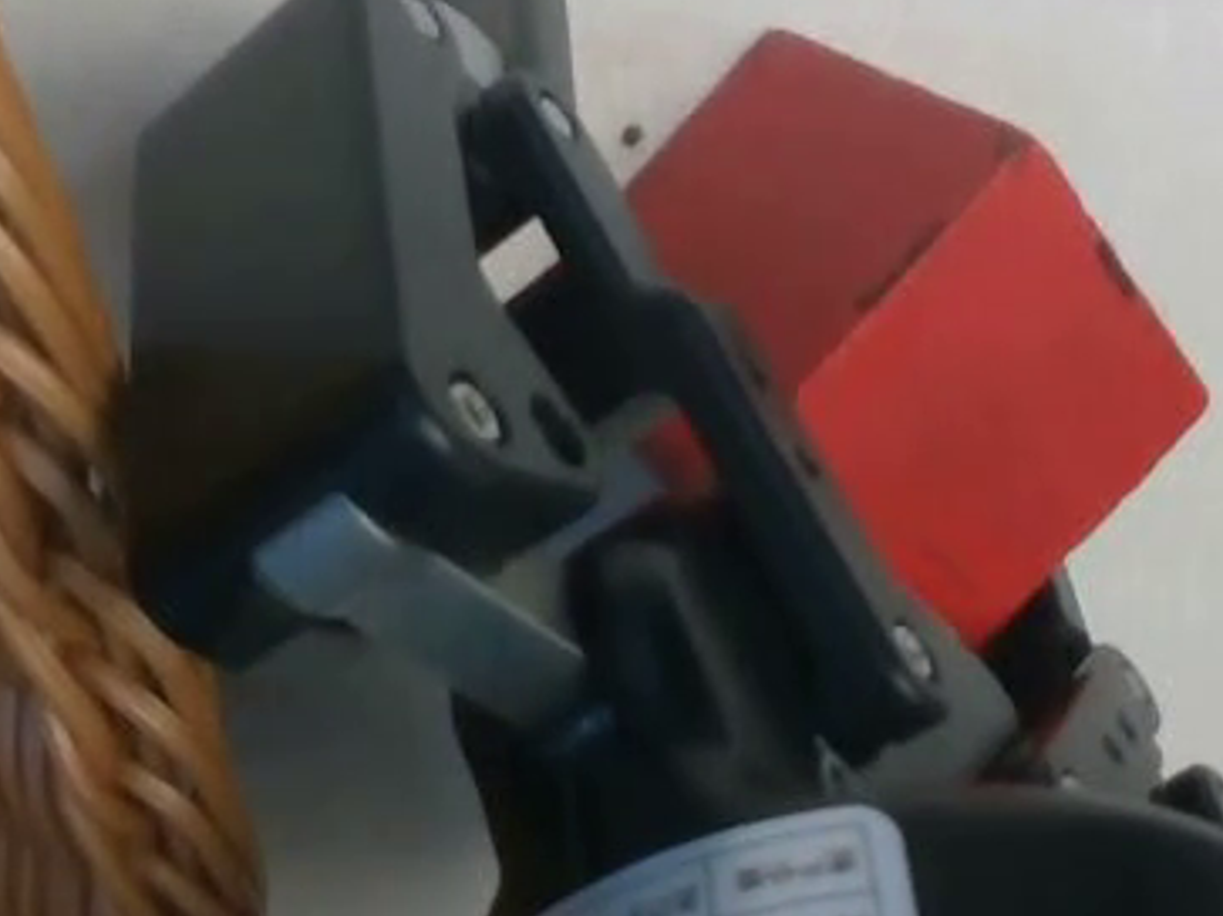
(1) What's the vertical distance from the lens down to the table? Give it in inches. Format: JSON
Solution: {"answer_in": 8.3}
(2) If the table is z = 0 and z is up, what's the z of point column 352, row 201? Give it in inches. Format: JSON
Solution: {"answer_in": 2.8}
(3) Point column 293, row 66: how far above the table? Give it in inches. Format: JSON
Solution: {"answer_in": 1.8}
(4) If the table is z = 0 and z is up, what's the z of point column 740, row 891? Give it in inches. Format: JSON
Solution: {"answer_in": 5.0}
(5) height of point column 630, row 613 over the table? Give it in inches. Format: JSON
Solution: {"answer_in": 3.8}
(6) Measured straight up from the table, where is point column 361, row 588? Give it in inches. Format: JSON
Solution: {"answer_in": 3.8}
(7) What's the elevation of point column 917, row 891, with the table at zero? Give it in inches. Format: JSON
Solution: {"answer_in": 5.3}
